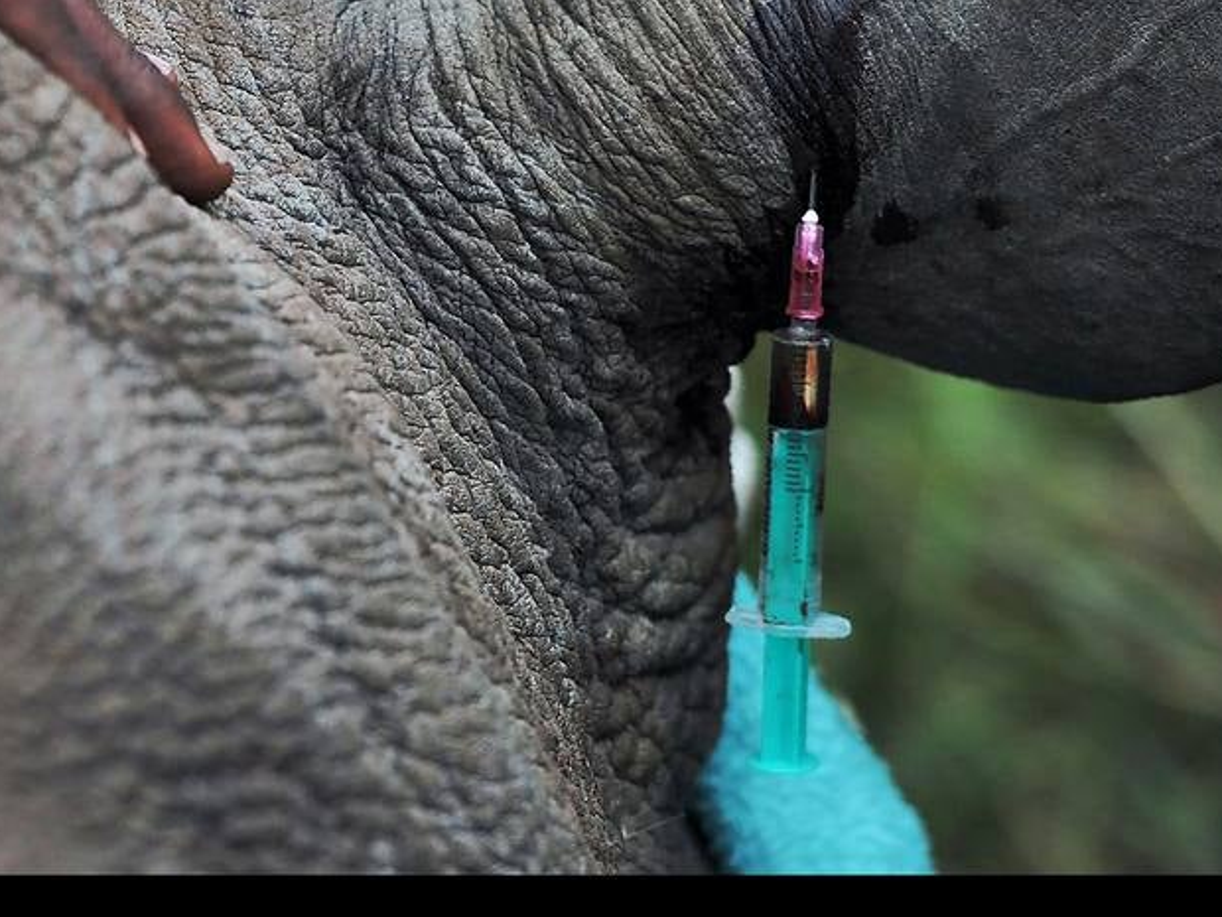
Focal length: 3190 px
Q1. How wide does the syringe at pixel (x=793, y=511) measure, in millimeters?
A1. 10 mm

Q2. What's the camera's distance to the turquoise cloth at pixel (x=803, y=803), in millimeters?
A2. 624 mm

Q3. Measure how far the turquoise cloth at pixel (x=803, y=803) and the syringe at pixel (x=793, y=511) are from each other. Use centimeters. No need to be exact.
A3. 7 cm

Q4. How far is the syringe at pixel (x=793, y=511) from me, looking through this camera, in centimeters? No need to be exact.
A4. 58 cm

